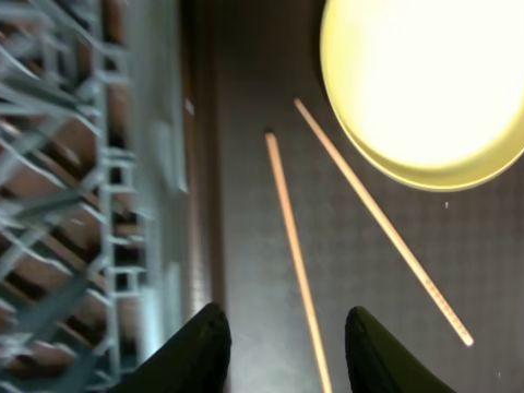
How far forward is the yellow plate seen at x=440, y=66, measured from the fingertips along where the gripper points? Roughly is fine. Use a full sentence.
The gripper's remaining advance to be level with the yellow plate seen at x=440, y=66 is 21 cm.

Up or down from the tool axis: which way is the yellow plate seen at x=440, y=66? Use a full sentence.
In gripper coordinates, the vertical direction toward the yellow plate seen at x=440, y=66 is up.

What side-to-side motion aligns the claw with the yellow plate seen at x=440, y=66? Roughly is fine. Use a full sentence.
In the left-right direction, the yellow plate seen at x=440, y=66 is displaced from the claw by 11 cm right.

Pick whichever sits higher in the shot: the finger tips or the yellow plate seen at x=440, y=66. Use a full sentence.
In the shot, the yellow plate seen at x=440, y=66 appears higher than the finger tips.

